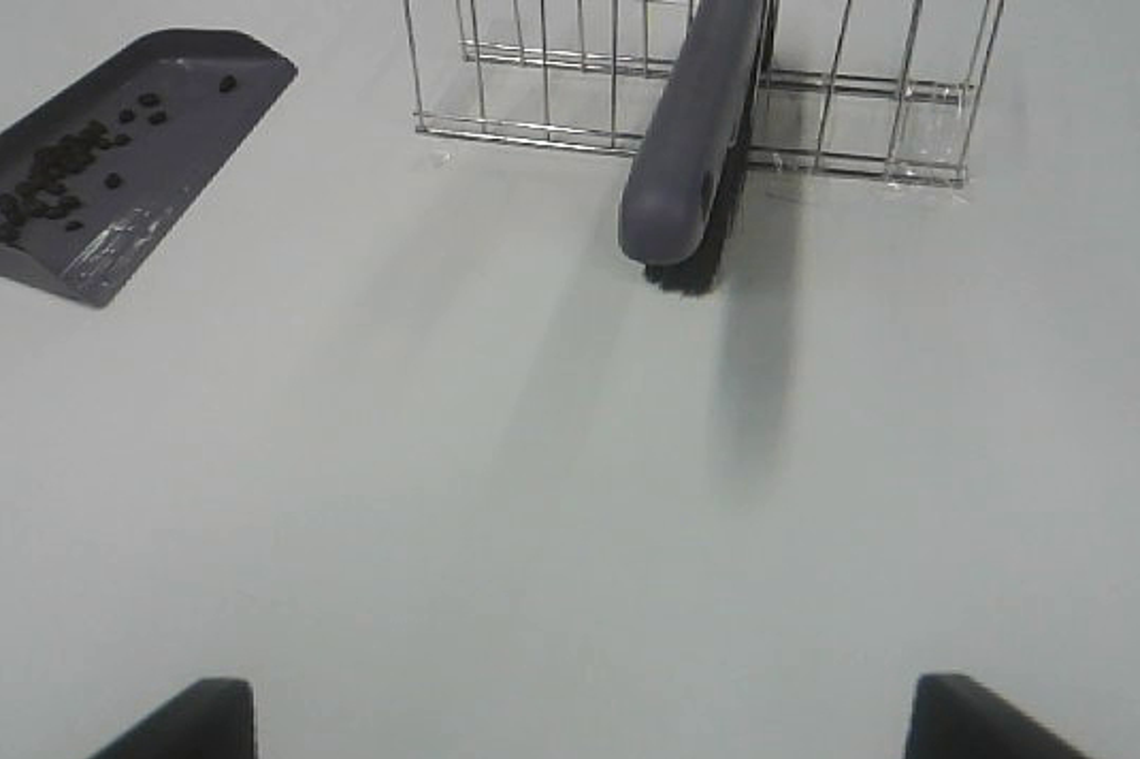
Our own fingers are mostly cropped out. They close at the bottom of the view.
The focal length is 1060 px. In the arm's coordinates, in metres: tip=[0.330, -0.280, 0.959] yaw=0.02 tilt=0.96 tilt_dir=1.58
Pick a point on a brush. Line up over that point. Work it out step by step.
Brush: at (695, 139)
Spot straight below the gripper: below the image
Error right in the image ≈ 0.048 m
Error up in the image ≈ 0.265 m
Image right, in the arm's axes = (cos(yaw), sin(yaw)) = (cos(0.02), sin(0.02)) = (1.000, 0.020)
Image up, in the arm's axes = (-sin(yaw), cos(yaw)) = (-0.020, 1.000)
Move = error right × image right + error up × image up = 0.048 × (1.000, 0.020) + 0.265 × (-0.020, 1.000) = (0.043, 0.266) m
Goal = tip + move = (0.330, -0.280) + (0.043, 0.266) = (0.373, -0.014) m
Distance to move = √(0.043² + 0.266²) = 0.269 m
Lined up to begin with (within 0.02 m)? 0.269 ≥ 0.02, so no
